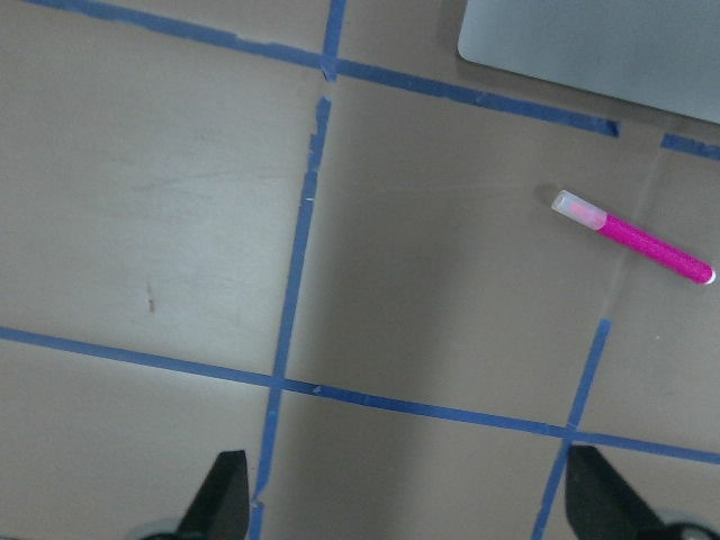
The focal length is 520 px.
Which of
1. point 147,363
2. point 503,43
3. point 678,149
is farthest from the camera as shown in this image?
point 147,363

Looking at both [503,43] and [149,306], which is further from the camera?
[149,306]

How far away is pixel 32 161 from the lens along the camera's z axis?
1.227 feet

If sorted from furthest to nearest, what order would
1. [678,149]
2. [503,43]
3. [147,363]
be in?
[147,363] → [678,149] → [503,43]

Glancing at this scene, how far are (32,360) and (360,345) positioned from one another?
10.30 inches

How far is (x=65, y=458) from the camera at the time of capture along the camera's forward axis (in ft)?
1.426

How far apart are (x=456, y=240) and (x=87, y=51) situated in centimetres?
29.1

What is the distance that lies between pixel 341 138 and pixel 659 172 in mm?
235

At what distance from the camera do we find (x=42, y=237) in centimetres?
38.8

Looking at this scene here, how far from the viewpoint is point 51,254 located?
1.285ft

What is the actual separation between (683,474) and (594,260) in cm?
21.5

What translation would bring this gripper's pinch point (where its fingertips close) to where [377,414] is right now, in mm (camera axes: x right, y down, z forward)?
(-2, 61, 268)

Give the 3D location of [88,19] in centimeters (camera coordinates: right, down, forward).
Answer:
(-18.7, -16.9, 35.1)

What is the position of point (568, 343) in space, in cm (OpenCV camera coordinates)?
(16.3, 6.0, 41.6)

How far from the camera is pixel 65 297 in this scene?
0.400 m

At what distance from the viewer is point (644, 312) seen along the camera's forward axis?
0.410 metres

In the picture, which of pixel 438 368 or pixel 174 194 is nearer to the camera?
pixel 174 194

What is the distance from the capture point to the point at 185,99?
365 mm

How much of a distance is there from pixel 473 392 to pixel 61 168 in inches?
14.05

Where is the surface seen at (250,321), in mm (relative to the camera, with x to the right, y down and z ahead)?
(-90, 41, 406)

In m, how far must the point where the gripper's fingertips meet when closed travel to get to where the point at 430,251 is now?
0.248

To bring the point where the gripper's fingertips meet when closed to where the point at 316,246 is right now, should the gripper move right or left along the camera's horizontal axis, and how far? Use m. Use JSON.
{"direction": "left", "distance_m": 0.048}

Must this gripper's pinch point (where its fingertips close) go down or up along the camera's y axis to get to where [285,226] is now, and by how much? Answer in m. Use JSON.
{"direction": "up", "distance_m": 0.090}

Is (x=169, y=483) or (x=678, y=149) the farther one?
(x=169, y=483)

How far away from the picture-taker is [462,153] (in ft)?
1.235

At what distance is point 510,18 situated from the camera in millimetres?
348

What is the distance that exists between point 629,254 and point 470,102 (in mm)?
169
